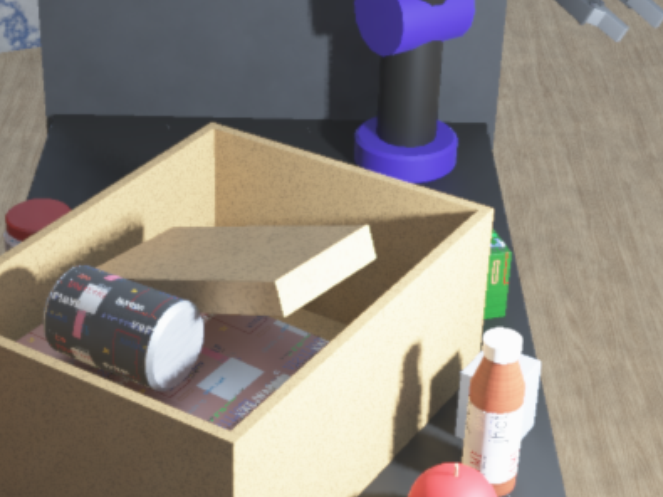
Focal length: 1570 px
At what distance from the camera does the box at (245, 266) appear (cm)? 124 cm
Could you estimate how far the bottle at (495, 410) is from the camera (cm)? 125 cm
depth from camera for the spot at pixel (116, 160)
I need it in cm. 179 cm
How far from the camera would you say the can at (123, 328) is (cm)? 120 cm
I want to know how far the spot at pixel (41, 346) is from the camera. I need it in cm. 128 cm
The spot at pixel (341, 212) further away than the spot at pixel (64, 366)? yep
